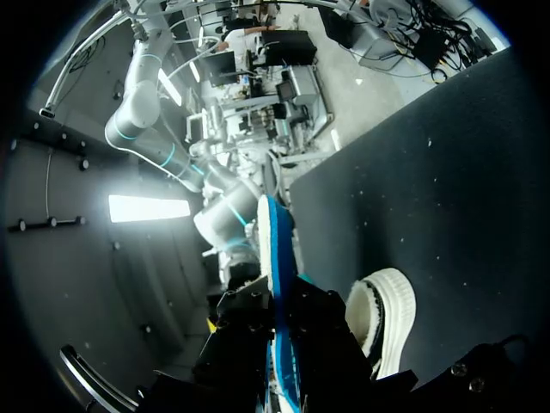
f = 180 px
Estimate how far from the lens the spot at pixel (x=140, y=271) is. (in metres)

2.183 metres.

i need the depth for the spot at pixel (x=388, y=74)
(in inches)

27.0 inches.

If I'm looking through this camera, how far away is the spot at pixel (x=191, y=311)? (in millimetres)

3376 millimetres.

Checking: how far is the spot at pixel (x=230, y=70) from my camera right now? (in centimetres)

157.6 centimetres.

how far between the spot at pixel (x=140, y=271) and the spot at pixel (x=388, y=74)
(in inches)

145.8 inches.

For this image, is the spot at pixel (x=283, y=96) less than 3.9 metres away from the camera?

Yes.

